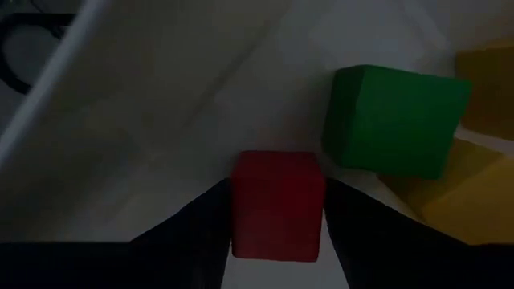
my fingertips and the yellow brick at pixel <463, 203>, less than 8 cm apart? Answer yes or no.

Yes

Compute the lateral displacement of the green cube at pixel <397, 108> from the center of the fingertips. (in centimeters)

Right 3 cm

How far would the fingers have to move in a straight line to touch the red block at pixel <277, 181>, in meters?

About 0.03 m

